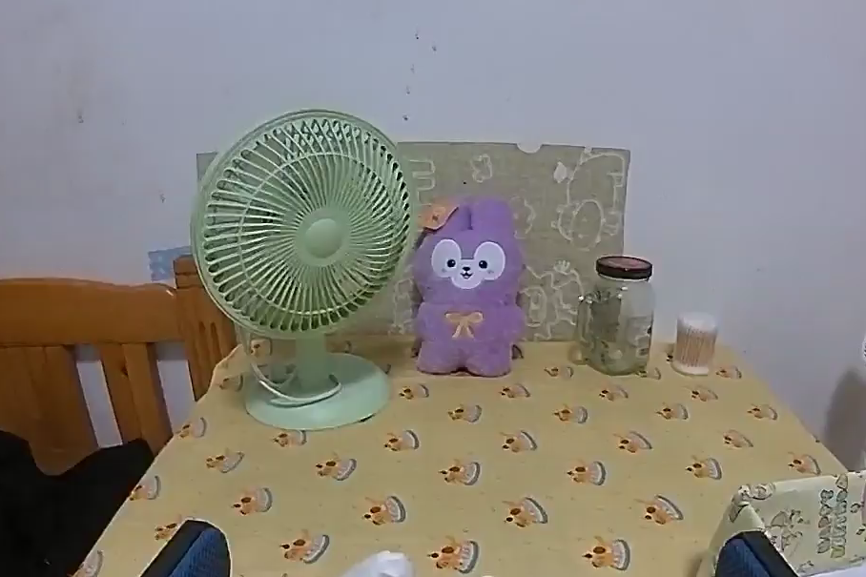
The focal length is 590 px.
Point to a green fan, then give the depth in inches.
=> (305, 284), 20.1 inches
Point to a swab holder, then give the depth in inches.
=> (695, 343), 28.9 inches
Is there a purple plush in this image?
=> yes
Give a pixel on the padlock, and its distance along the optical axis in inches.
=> I don't see a padlock.
Is a yellow-clothed table visible?
=> yes
